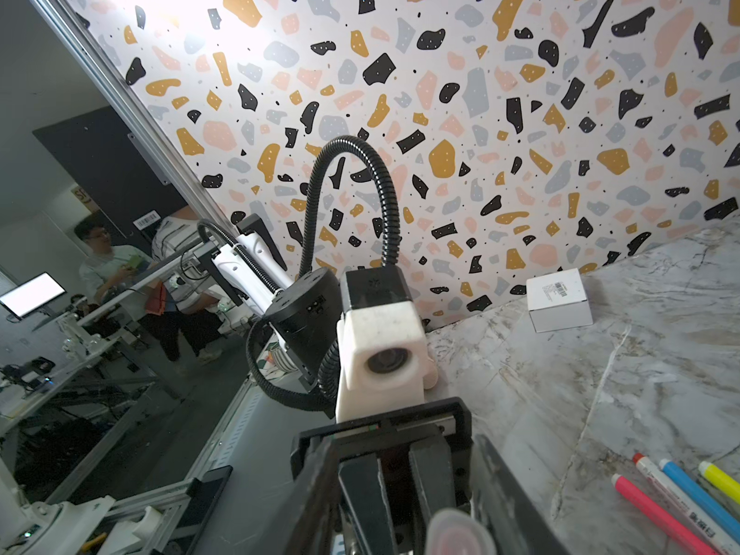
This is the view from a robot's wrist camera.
Input: Check whether the pink pen located at (654, 514) lies right of the TCP. Reply YES or NO.
Output: YES
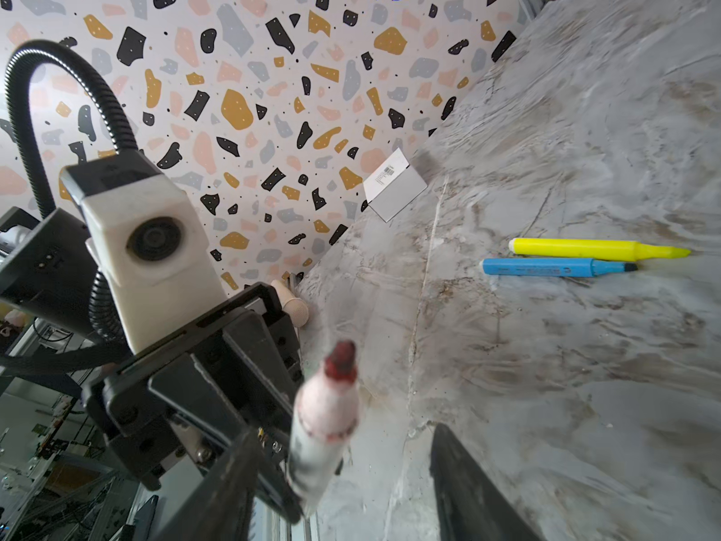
Input: Check whether the yellow pen located at (592, 248) lies right of the TCP. Reply YES or NO.
Output: YES
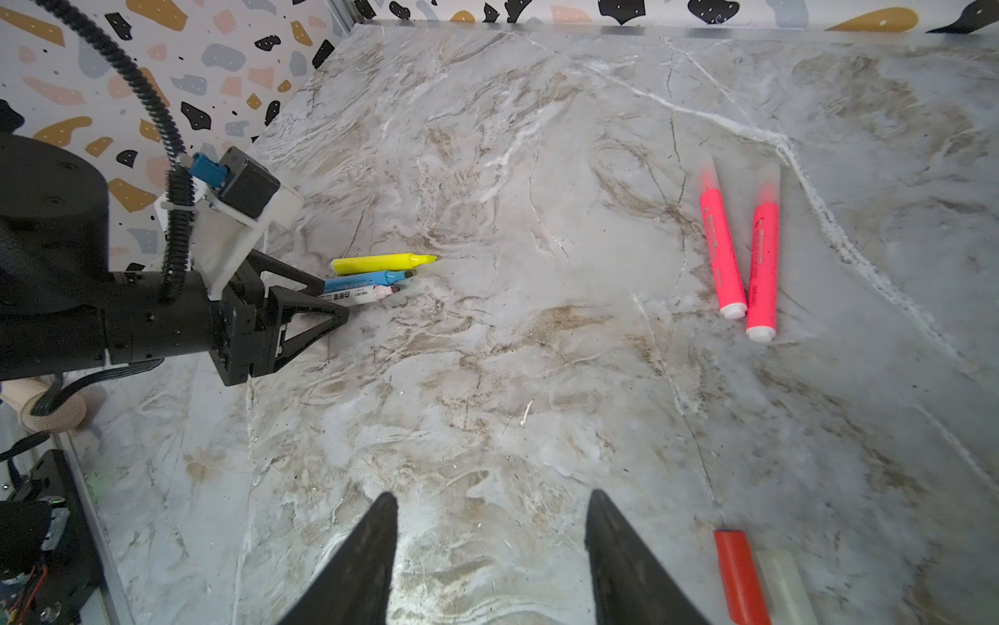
Input: Check whether the pale translucent cap located at (783, 585) lies right of the TCP. Reply YES or NO.
Output: YES
